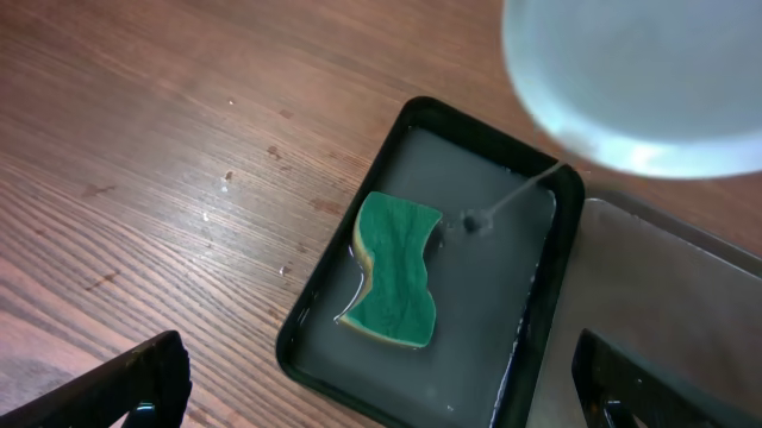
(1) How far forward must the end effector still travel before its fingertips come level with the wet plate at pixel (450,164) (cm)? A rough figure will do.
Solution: ~30 cm
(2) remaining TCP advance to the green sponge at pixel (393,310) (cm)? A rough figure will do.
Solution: ~16 cm
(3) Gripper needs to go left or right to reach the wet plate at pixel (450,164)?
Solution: right
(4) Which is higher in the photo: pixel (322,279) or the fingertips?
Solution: pixel (322,279)
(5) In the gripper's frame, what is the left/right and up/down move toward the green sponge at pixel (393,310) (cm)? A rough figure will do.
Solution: right: 1 cm; down: 12 cm
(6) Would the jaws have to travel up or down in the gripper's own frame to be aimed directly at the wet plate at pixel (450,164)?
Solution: down
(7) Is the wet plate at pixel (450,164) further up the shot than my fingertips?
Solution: yes
